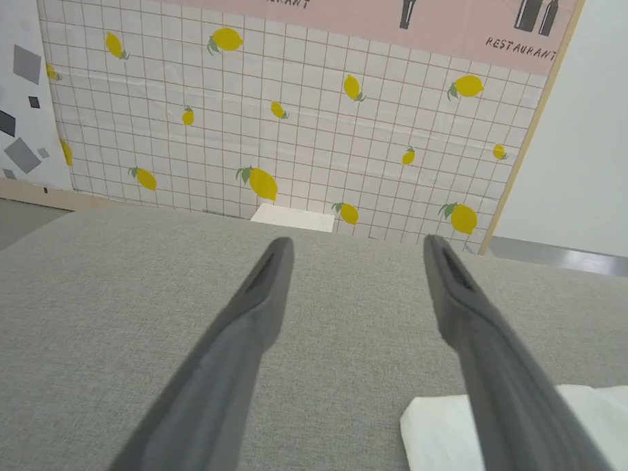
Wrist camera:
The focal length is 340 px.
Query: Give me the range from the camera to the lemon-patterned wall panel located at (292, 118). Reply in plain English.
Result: Approximately 0.891 metres.
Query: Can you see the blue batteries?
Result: no
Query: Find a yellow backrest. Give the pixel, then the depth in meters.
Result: This photo doesn't show any yellow backrest.
